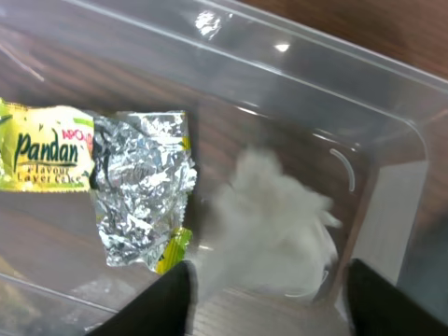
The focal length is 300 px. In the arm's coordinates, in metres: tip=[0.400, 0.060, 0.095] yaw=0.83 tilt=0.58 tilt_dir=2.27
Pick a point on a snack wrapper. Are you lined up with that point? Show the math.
Snack wrapper: pixel (32, 140)
Spot straight below the gripper: (254, 239)
Error right in the image ≈ -0.126 m
Error up in the image ≈ 0.057 m
Image right, in the arm's axes = (cos(yaw), sin(yaw)) = (cos(0.83), sin(0.83)) = (0.675, 0.738)
Image up, in the arm's axes = (-sin(yaw), cos(yaw)) = (-0.738, 0.675)
Move = error right × image right + error up × image up = -0.126 × (0.675, 0.738) + 0.057 × (-0.738, 0.675) = (-0.127, -0.055) m
Target = tip + move = (0.400, 0.060) + (-0.127, -0.055) = (0.273, 0.005) m
Distance to move = √((-0.127)² + (-0.055)²) = 0.138 m
Lined up (within 0.02 m)? 0.138 ≥ 0.02, so no
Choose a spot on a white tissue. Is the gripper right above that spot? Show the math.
White tissue: pixel (271, 257)
Spot straight below the gripper: (254, 239)
Error right in the image ≈ 0.012 m
Error up in the image ≈ -0.011 m
Image right, in the arm's axes = (cos(yaw), sin(yaw)) = (cos(0.83), sin(0.83)) = (0.675, 0.738)
Image up, in the arm's axes = (-sin(yaw), cos(yaw)) = (-0.738, 0.675)
Move = error right × image right + error up × image up = 0.012 × (0.675, 0.738) + (-0.011) × (-0.738, 0.675) = (0.016, 0.001) m
Target = tip + move = (0.400, 0.060) + (0.016, 0.001) = (0.416, 0.061) m
Distance to move = √(0.016² + 0.001²) = 0.016 m
Lined up (within 0.02 m)? 0.016 < 0.02, so yes
